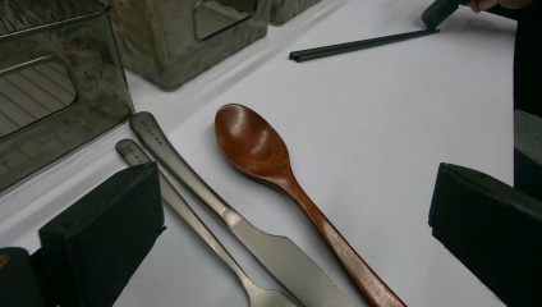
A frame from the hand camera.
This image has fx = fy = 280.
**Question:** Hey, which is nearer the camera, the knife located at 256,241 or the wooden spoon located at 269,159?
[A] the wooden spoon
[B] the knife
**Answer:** [B]

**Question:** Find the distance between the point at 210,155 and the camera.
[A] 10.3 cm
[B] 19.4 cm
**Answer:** [B]

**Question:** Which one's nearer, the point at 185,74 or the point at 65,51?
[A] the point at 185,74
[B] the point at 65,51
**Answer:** [B]

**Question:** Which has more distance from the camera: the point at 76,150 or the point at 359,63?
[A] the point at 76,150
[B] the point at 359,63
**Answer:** [B]

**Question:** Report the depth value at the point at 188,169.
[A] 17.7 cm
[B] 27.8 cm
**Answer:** [A]

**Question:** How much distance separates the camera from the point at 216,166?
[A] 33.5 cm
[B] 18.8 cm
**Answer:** [B]

